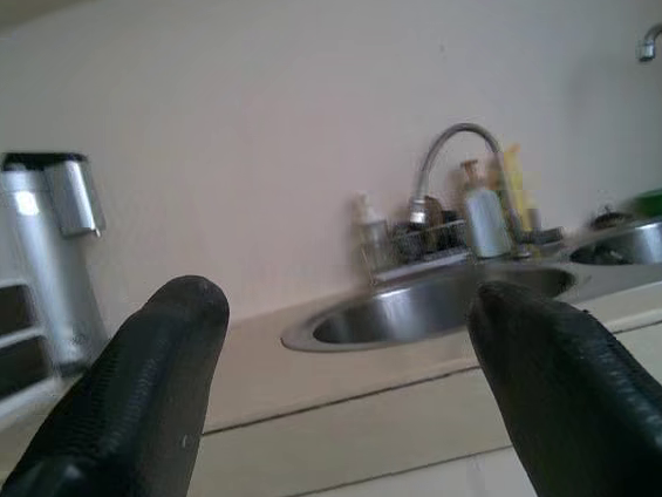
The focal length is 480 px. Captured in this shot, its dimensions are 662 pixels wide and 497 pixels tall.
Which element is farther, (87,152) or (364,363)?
(87,152)

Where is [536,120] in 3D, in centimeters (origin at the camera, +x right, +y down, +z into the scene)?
(40.3, -25.2, 94.3)

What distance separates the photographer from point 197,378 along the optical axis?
0.279ft

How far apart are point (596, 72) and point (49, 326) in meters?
1.132

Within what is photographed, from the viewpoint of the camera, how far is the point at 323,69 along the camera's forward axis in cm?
93.7

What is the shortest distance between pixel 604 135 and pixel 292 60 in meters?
0.629

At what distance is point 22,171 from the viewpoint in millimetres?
834

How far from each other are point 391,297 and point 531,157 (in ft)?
1.314

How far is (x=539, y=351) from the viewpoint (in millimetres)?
76

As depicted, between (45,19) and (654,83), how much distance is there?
3.972ft

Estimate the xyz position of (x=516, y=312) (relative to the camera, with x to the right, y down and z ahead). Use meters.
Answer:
(0.033, 0.011, 0.086)

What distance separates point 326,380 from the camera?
1.468 feet

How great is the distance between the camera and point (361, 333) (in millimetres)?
817

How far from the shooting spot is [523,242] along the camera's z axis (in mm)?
842

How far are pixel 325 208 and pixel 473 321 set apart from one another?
862mm

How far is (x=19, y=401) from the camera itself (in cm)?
70.2

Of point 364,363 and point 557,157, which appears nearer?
point 364,363

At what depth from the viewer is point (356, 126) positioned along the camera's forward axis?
948 millimetres

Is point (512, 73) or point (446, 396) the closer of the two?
point (446, 396)

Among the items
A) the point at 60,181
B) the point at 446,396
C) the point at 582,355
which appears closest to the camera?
the point at 582,355

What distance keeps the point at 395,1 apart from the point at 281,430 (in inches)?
33.05

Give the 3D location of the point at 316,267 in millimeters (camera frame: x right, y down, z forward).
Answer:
(-29, 39, 971)

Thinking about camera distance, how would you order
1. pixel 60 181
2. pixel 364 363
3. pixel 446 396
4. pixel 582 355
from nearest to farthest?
1. pixel 582 355
2. pixel 446 396
3. pixel 364 363
4. pixel 60 181
